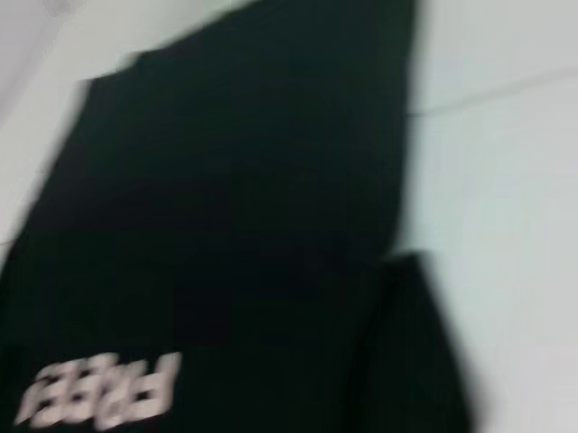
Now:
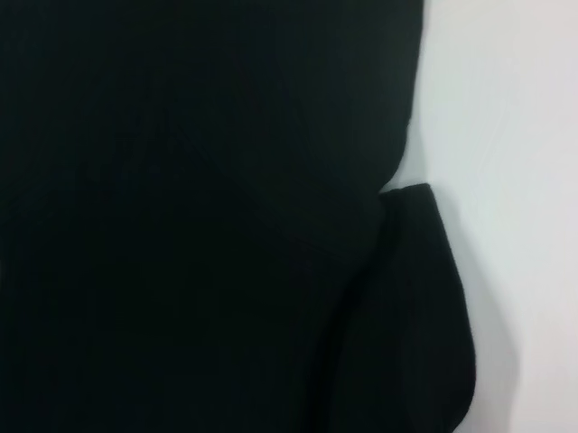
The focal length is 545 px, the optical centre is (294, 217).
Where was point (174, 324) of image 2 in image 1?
[272, 369]
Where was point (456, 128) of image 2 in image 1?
[426, 203]
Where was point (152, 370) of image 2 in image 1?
[262, 399]
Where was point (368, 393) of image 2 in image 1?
[389, 385]
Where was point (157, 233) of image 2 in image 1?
[257, 315]
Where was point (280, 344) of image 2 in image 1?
[334, 367]
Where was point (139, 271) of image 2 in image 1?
[249, 341]
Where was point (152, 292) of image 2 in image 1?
[257, 352]
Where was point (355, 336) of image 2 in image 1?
[378, 351]
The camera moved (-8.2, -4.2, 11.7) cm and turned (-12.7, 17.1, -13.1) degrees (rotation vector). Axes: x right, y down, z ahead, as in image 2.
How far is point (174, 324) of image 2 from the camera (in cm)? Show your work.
Same point in image 1: (272, 369)
Lens distortion: small
Without the rotation = (272, 369) rotated by (12.7, -17.1, 13.1) degrees = (85, 222)
Parallax in y = 222 − 324 = -102 px
Pixels from centre = 222 − 217 = 5 px
Depth = (focal length × move down − pixels from centre × move ahead) ÷ parallax = (545 × (-4.2) − 5 × 11.7) ÷ (-102) = (-2289 − 58.5) ÷ (-102) = -2347.5 ÷ (-102) = 23.0 cm
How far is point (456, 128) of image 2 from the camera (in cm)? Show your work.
Same point in image 1: (426, 203)
Lens distortion: small
Without the rotation = (426, 203) rotated by (12.7, -17.1, 13.1) degrees = (276, 94)
Parallax in x = 276 − 456 = -180 px
Pixels from centre = 276 − 294 = -18 px
Depth = (focal length × move right − pixels from centre × move ahead) ÷ parallax = (545 × (-8.2) − (-18) × 11.7) ÷ (-180) = (-4469 − (-210.6)) ÷ (-180) = -4258.4 ÷ (-180) = 23.7 cm
